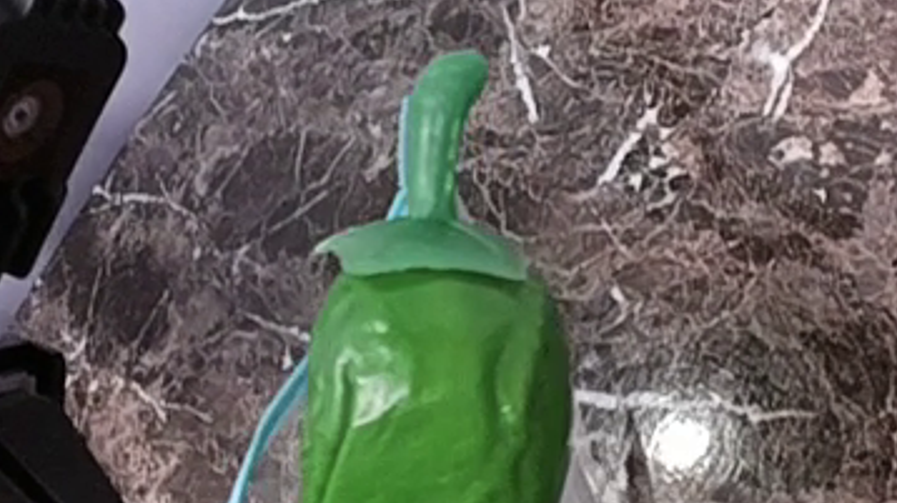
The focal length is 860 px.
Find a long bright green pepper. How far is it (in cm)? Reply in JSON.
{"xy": [442, 399], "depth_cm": 6.8}
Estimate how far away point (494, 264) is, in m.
0.076
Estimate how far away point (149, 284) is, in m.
0.500
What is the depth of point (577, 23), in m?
0.399
